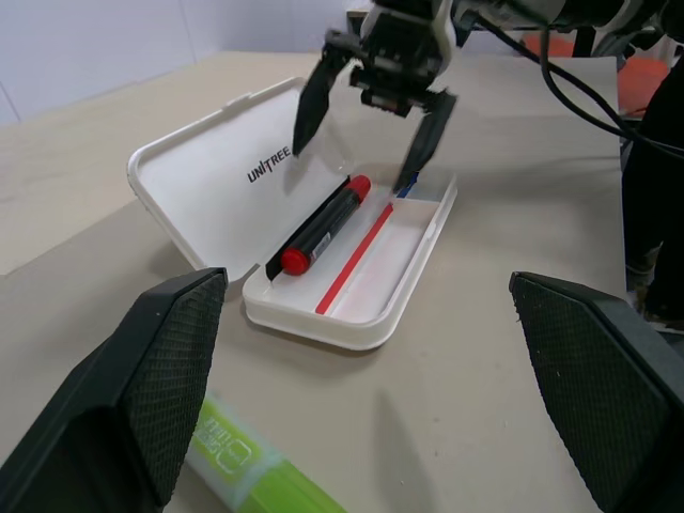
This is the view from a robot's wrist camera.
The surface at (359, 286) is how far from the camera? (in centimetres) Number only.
25.0

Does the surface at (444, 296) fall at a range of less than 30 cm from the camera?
yes

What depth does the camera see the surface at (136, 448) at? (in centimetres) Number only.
6.1

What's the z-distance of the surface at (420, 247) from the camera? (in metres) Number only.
0.255

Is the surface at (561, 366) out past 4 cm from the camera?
yes

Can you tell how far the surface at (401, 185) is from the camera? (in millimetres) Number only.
279

